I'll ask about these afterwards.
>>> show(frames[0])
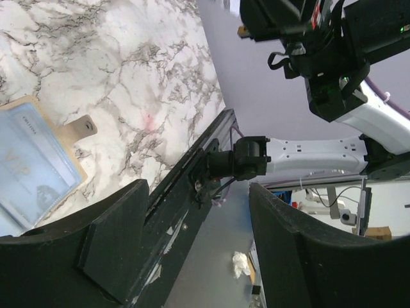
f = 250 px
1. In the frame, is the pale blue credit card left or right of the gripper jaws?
Left
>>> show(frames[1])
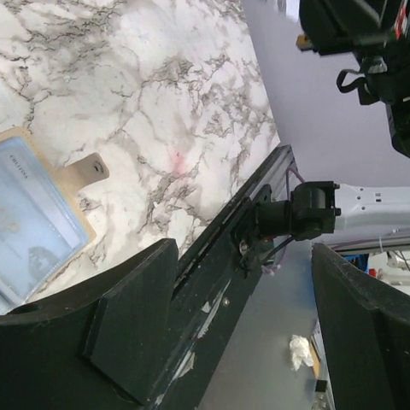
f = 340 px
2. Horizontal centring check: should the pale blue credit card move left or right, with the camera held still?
Right
